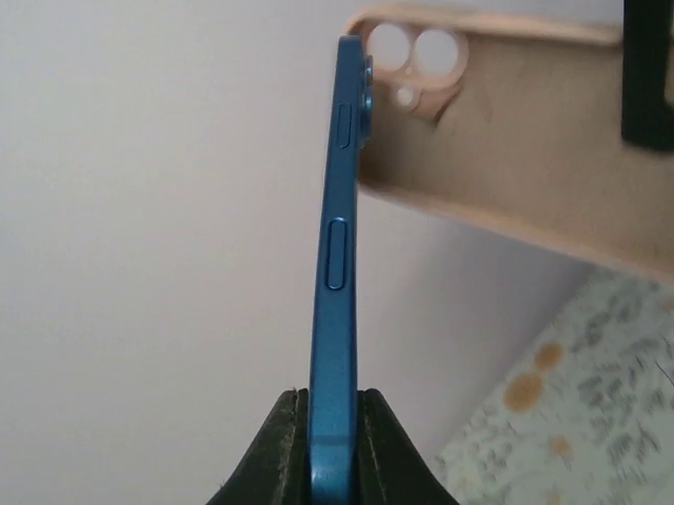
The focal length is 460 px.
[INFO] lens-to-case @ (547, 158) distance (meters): 0.163
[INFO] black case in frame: no
